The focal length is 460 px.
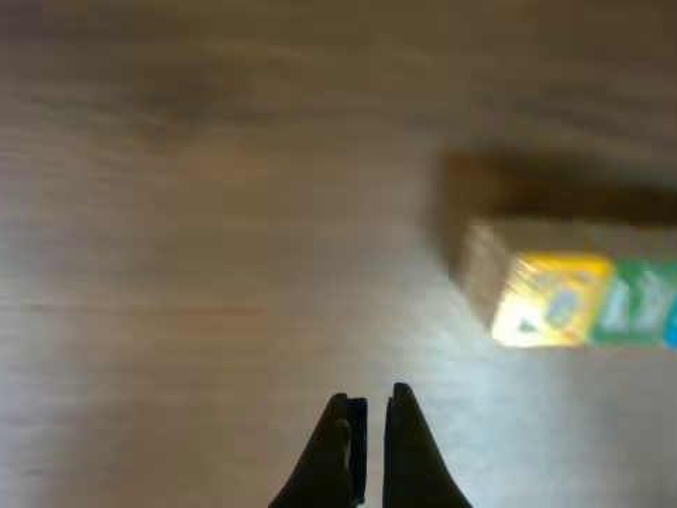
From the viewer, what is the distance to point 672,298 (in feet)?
0.44

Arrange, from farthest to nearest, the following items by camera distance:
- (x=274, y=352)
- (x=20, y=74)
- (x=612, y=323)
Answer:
(x=274, y=352) → (x=612, y=323) → (x=20, y=74)

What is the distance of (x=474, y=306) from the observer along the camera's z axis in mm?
147

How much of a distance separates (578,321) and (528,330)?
0.02m

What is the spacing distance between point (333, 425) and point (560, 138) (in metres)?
0.12

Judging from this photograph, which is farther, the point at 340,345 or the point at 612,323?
the point at 340,345

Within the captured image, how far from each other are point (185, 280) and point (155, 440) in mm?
70

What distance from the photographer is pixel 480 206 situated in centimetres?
14.8

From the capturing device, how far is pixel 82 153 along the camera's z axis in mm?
124

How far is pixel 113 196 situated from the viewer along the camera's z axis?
0.428ft

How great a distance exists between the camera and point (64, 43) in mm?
113

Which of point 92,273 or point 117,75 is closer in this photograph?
point 117,75

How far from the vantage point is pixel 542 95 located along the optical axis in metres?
0.13

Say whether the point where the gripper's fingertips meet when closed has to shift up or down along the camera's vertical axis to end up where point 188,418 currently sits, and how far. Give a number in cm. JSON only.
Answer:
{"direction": "down", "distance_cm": 2.6}

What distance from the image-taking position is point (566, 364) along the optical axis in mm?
187

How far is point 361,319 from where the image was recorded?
0.16 m

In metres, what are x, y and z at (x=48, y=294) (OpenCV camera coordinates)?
(-0.087, 0.012, 0.141)

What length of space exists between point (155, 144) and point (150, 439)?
0.361 ft

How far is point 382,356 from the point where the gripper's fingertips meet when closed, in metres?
0.08

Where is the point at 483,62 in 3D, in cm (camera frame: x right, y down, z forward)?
(4.1, -5.4, 12.8)

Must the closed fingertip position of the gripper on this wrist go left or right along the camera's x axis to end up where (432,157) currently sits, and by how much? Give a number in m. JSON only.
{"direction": "right", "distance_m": 0.025}

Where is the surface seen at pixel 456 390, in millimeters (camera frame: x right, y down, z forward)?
(48, 55, 183)

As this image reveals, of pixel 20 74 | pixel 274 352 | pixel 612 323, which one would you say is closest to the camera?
pixel 20 74

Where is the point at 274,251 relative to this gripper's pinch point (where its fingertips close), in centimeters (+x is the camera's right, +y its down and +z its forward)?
(-2.3, -3.5, 5.0)

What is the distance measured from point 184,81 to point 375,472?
16.9 centimetres

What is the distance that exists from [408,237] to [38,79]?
4.30 inches

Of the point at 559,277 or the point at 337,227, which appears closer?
the point at 559,277
